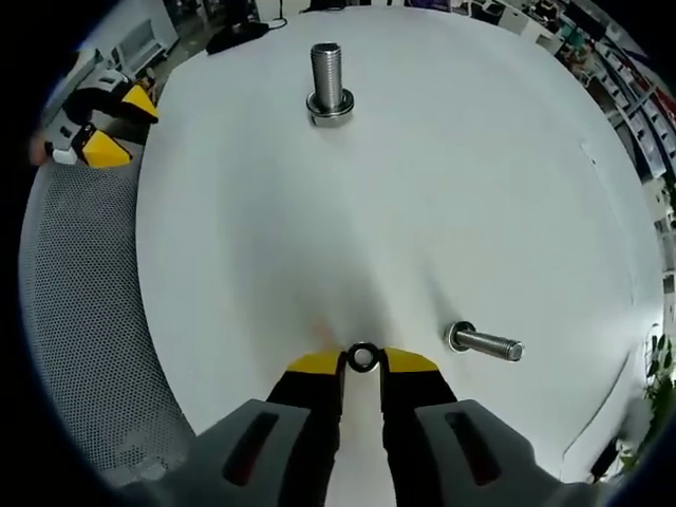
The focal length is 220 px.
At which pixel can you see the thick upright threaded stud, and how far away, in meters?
(330, 78), 0.114 meters

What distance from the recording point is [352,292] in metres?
0.131

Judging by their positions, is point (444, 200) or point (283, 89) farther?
point (283, 89)

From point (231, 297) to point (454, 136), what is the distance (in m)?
0.211

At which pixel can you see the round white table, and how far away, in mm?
(264, 211), 141 mm

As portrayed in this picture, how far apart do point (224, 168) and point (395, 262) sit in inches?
5.84

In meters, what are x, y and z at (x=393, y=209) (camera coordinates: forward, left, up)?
(0.142, -0.028, 0.028)

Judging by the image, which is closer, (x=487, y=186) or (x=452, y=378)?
(x=452, y=378)

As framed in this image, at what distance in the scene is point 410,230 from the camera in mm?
139

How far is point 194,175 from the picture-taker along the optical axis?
0.148m

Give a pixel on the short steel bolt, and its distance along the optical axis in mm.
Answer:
[485, 342], 90 mm

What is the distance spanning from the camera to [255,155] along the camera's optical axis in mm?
151

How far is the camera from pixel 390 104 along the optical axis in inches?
6.42

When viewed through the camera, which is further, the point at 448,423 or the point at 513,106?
the point at 513,106

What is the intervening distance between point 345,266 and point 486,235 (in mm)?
103

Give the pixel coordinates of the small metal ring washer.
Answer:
(363, 356)

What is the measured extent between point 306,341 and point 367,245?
6.9 cm

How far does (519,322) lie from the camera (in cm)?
12.6

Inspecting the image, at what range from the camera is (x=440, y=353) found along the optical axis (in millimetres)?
123

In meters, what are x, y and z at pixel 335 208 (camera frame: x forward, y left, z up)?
(0.141, 0.010, 0.028)

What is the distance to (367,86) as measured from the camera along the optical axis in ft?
0.553
